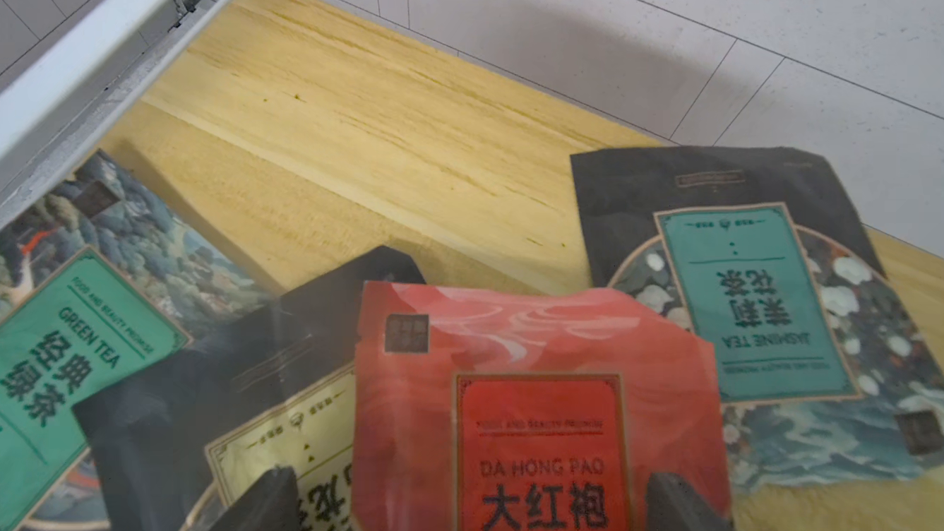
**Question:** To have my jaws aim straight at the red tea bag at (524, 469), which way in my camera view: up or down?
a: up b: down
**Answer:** a

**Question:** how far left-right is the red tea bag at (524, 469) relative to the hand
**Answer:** Right by 0.009m

